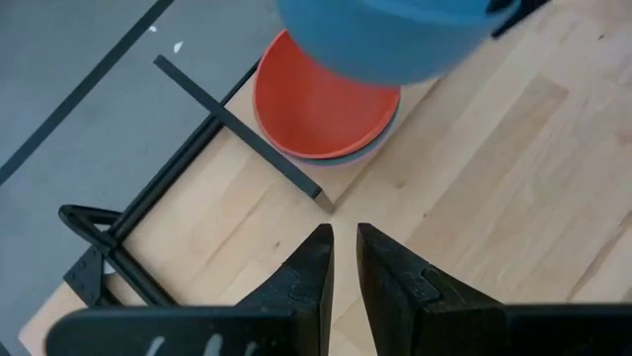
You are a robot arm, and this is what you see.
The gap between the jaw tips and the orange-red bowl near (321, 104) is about 0.259 m.
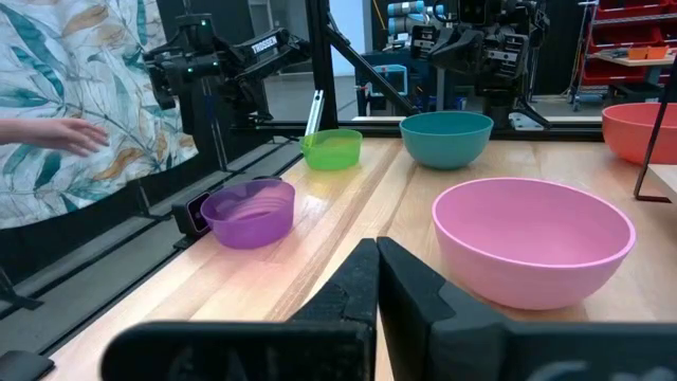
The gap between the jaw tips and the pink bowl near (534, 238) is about 0.297 m.
